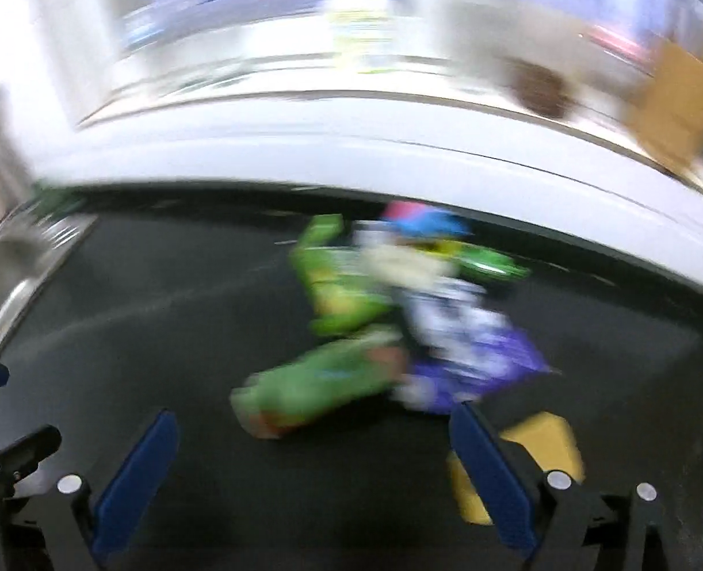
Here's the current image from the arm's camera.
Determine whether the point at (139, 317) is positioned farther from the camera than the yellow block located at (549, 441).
yes

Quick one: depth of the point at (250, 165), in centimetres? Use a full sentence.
The z-distance from the camera to the point at (250, 165) is 43.6 cm.

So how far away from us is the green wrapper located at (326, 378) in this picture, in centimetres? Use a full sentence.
The depth of the green wrapper located at (326, 378) is 25.9 cm.

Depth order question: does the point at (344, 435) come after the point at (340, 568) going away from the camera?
yes

